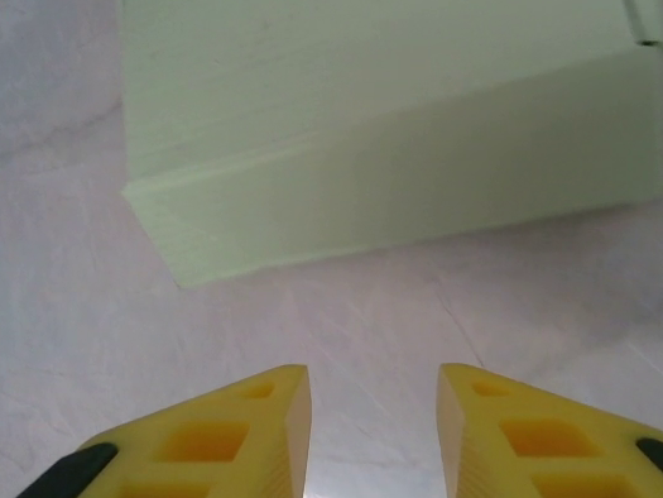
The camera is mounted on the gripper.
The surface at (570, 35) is 4.5 centimetres above the table.
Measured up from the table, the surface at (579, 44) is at 4.5 centimetres.
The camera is 16.0 centimetres above the table.
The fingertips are 6.9 centimetres off the table.
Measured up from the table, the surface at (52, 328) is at 0.0 centimetres.
